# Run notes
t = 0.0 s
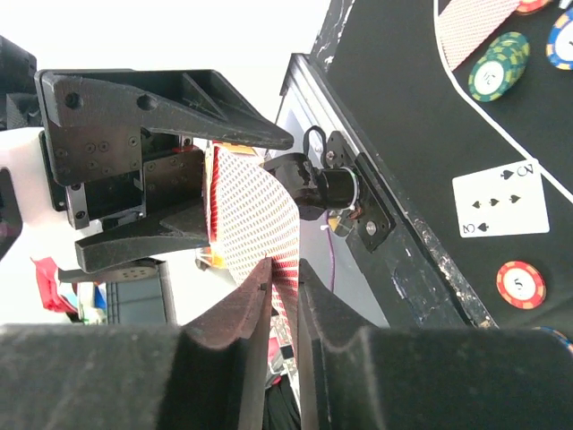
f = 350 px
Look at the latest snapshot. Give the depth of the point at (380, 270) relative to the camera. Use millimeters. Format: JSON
{"answer_mm": 503}

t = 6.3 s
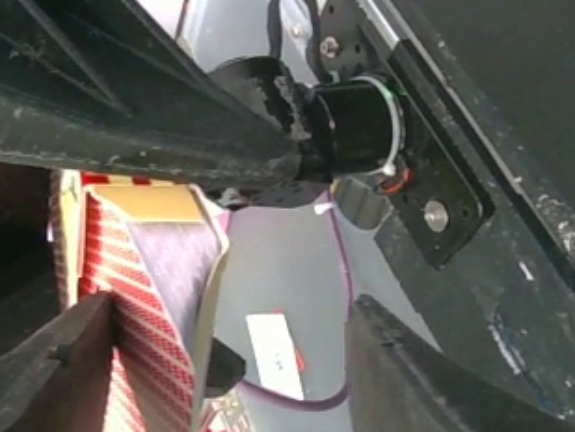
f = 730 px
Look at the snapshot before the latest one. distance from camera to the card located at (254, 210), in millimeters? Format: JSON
{"answer_mm": 158}

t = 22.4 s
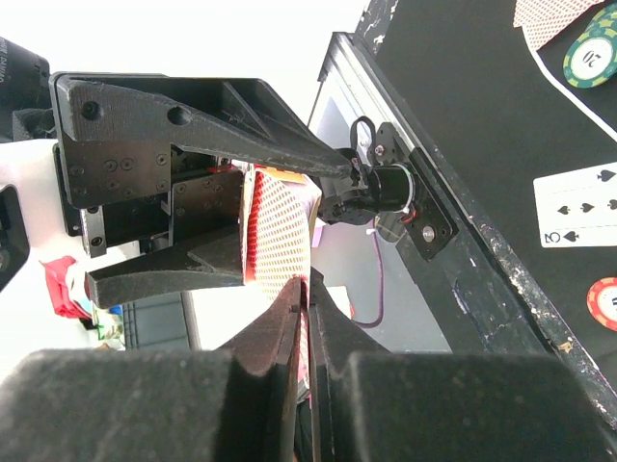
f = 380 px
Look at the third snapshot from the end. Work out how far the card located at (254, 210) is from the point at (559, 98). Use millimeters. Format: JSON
{"answer_mm": 275}

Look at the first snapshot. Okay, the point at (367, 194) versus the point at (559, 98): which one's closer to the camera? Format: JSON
{"answer": "point at (559, 98)"}

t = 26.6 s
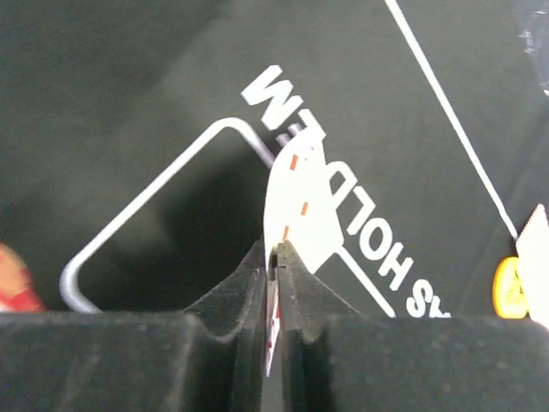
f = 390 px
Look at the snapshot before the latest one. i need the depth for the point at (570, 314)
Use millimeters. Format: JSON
{"answer_mm": 328}

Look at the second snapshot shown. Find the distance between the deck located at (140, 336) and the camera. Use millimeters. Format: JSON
{"answer_mm": 133}

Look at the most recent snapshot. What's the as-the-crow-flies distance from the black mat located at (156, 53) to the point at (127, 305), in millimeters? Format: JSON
{"answer_mm": 94}

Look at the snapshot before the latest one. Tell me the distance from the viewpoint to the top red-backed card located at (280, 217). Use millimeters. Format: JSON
{"answer_mm": 162}

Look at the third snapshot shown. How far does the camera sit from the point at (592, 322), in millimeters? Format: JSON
{"answer_mm": 311}

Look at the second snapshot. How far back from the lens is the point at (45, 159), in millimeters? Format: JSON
{"answer_mm": 141}

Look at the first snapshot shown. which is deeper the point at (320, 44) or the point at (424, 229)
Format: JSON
{"answer": "point at (320, 44)"}

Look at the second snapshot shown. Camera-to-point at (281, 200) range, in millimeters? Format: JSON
{"answer_mm": 437}

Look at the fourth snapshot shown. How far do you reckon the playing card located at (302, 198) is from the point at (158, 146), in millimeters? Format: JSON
{"answer_mm": 60}

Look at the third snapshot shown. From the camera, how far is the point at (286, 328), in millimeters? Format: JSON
{"answer_mm": 92}

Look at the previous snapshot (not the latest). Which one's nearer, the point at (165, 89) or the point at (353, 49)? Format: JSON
{"answer": "point at (165, 89)"}

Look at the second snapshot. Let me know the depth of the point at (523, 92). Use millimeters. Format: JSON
{"answer_mm": 395}

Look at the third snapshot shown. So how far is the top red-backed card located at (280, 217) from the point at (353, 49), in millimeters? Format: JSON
{"answer_mm": 531}

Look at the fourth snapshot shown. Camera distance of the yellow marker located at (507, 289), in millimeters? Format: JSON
{"answer_mm": 282}

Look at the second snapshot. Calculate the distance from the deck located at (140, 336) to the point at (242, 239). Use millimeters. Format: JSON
{"answer_mm": 618}

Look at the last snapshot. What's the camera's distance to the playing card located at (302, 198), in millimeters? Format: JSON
{"answer_mm": 160}

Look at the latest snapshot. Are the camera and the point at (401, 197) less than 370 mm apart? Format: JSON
{"answer": true}

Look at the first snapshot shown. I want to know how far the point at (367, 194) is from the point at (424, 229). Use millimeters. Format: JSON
{"answer_mm": 110}

